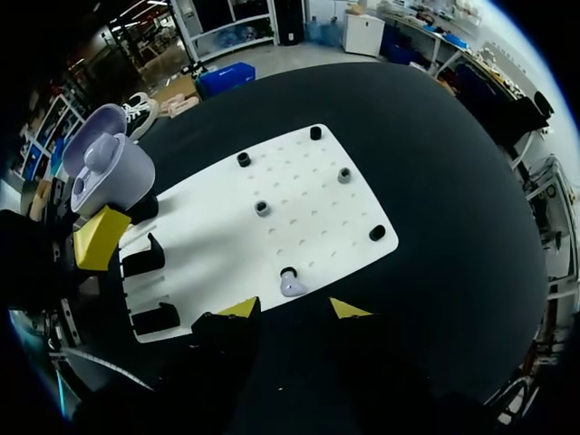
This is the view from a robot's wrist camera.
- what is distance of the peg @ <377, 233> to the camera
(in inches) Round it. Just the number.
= 6
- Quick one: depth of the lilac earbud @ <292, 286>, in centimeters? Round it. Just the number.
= 12
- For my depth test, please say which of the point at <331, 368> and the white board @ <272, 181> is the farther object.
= white board @ <272, 181>
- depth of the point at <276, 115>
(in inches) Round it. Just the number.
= 9
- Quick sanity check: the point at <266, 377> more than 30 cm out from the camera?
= No.
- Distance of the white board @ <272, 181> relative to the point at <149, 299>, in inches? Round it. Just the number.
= 7
